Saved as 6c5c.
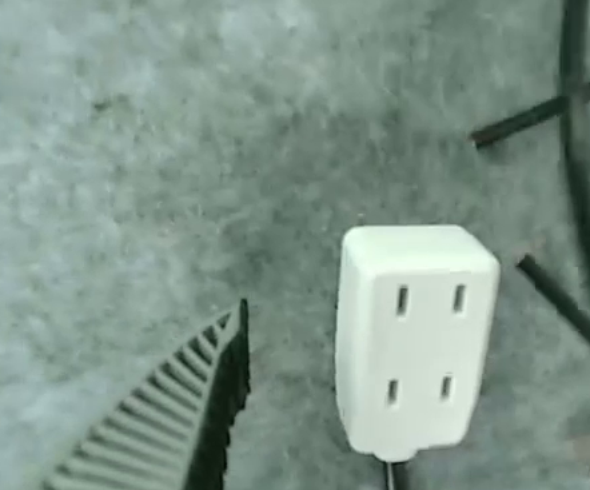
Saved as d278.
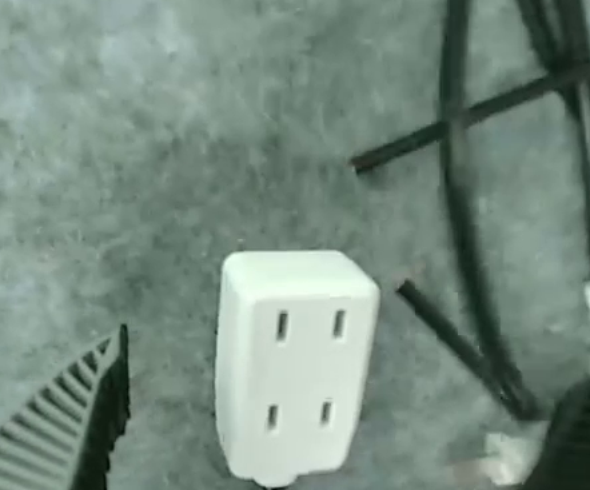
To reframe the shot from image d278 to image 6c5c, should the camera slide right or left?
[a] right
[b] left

b

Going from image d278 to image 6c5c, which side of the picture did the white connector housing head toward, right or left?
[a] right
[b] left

a

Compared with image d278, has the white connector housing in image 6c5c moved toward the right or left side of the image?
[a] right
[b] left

a

